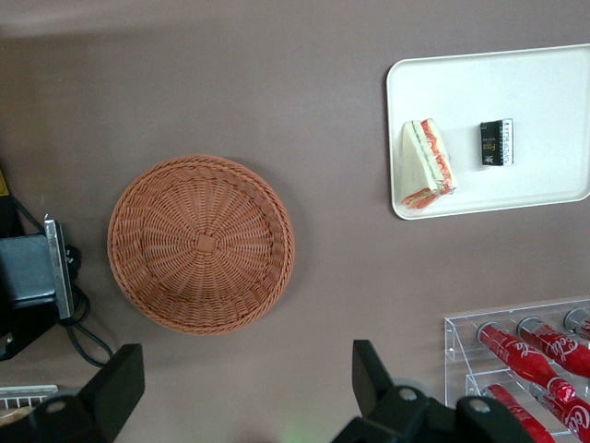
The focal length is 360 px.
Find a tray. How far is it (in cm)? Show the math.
Position in the image: (544, 101)
Opposite edges: (484, 53), (497, 210)
Size in pixels = √((497 - 484)² + (210 - 53)²) = 158 px
True size ≈ 26.9 cm
Depth = focal length · true size / size in pixels = 360 · 26.9 / 158 = 61.3 cm
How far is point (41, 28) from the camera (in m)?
0.542
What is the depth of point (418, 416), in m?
0.095
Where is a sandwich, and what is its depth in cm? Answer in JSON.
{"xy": [430, 163], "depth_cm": 53.9}
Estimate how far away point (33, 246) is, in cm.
55.3
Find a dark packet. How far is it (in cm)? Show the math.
Position in the image: (497, 142)
Opposite edges: (495, 121), (498, 165)
Size in pixels = √((498 - 495)² + (165 - 121)²) = 44 px
True size ≈ 7.1 cm
Depth = focal length · true size / size in pixels = 360 · 7.1 / 44 = 58.1 cm
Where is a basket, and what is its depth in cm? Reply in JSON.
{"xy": [201, 244], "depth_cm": 60.7}
